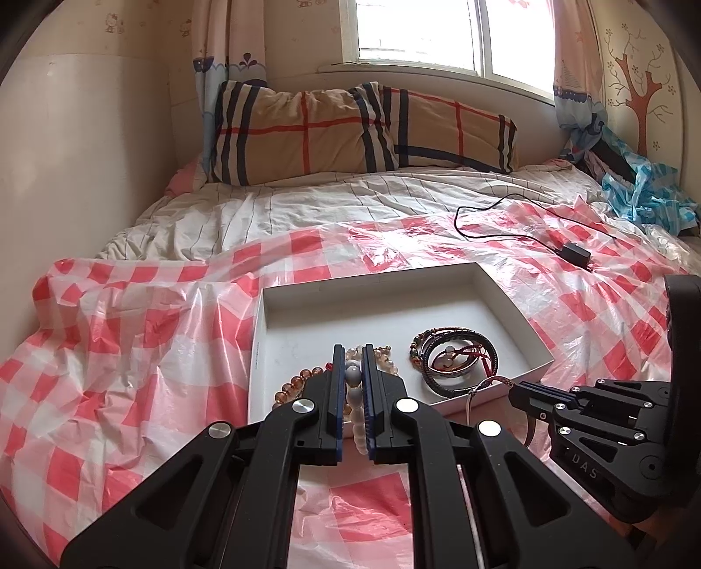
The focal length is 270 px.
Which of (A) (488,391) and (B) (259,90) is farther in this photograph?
(B) (259,90)

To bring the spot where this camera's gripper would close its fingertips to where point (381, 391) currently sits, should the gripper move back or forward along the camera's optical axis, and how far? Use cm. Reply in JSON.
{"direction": "back", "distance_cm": 3.9}

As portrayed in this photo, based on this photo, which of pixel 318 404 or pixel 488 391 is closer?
pixel 318 404

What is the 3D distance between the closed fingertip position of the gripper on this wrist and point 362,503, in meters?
0.131

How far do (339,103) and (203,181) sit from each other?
53.6cm

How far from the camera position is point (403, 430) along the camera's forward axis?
0.074m

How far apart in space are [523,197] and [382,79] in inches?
27.54

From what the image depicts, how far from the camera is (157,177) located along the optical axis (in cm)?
80.9

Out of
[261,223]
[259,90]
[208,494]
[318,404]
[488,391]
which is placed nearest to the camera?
[208,494]

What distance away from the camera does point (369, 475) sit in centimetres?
17.2

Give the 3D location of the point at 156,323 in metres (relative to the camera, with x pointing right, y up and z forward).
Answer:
(-0.242, -0.048, 0.276)

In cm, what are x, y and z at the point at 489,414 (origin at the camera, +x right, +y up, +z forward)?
(13.2, -12.1, 20.5)

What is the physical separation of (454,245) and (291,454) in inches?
18.00

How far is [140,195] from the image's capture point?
28.09 inches

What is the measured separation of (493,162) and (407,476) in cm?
109.5

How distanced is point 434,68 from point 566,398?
1231mm

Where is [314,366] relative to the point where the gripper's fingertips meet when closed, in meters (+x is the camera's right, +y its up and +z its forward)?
(-0.034, -0.049, 0.137)

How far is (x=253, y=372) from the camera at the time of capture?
0.741 ft

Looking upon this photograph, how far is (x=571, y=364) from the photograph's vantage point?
0.709ft

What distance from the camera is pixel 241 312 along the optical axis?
0.333 metres

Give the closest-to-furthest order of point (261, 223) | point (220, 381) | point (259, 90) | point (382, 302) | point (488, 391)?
point (488, 391) → point (220, 381) → point (382, 302) → point (261, 223) → point (259, 90)

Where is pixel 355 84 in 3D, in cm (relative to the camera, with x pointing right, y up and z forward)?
(3.1, 79.1, 84.9)

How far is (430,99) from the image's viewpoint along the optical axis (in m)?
0.814

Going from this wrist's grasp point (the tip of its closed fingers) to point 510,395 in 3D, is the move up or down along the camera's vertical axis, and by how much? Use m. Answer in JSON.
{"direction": "down", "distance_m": 0.049}

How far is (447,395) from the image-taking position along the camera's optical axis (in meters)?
0.225

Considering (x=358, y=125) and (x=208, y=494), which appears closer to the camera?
(x=208, y=494)

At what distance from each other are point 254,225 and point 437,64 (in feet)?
3.949
